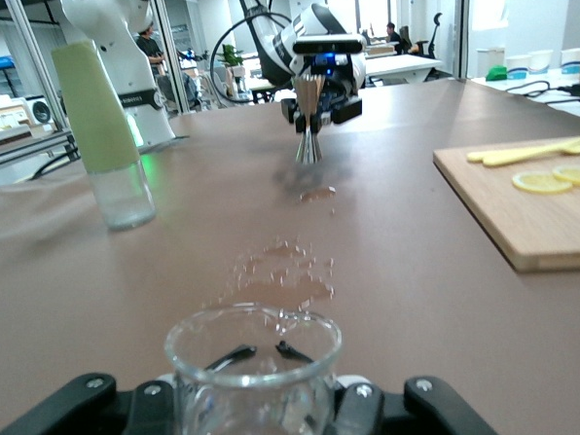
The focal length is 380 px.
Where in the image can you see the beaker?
(253, 384)

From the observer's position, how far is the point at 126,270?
0.412 meters

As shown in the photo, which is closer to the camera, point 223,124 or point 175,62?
point 223,124

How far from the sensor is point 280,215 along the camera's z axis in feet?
1.612

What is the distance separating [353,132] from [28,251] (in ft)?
2.173

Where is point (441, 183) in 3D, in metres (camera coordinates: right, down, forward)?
(0.207, -0.047, 0.511)

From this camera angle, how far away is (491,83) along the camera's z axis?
1302 mm

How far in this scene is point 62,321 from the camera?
13.37 inches

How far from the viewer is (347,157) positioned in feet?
2.286

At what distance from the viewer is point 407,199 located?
0.479m

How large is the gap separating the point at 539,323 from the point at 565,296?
1.67 inches

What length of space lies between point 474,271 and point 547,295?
56 millimetres

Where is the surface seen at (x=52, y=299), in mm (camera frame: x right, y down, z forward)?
(-240, 82, 378)

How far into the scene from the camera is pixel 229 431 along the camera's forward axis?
118 mm

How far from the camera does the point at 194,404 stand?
10.9 cm

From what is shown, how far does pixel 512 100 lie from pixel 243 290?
0.949 m

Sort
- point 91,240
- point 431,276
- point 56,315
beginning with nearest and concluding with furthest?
point 431,276, point 56,315, point 91,240

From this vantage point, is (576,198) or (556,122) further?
(556,122)
